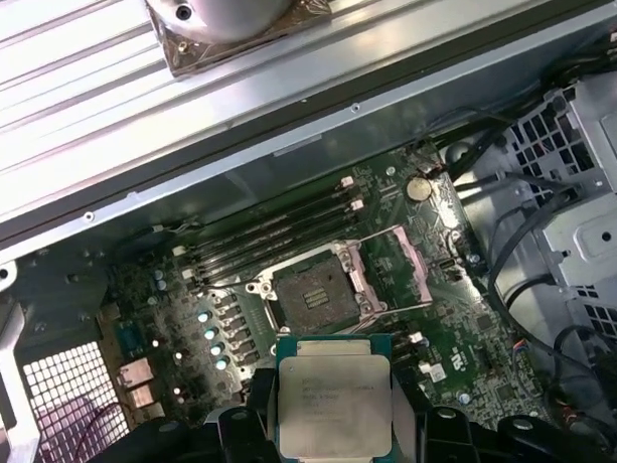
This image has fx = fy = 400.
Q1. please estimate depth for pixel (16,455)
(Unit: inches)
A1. ~7.6 inches

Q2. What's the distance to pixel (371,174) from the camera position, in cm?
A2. ~33.9 centimetres

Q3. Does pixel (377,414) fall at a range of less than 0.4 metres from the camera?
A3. Yes

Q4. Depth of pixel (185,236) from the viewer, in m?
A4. ~0.336 metres

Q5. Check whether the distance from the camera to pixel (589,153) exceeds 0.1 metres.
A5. Yes

